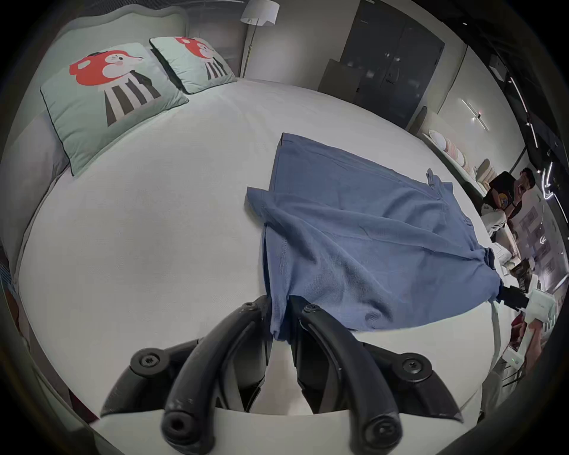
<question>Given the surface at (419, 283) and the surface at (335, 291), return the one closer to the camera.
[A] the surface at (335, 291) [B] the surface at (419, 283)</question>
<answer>[A]</answer>
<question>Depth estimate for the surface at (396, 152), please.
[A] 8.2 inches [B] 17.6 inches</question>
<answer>[B]</answer>
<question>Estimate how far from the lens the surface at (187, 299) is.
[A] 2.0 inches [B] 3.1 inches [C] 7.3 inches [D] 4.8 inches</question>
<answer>[D]</answer>
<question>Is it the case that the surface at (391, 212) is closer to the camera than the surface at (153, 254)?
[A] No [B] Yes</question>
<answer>[A]</answer>
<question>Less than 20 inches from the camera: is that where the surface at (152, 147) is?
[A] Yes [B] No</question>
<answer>[A]</answer>
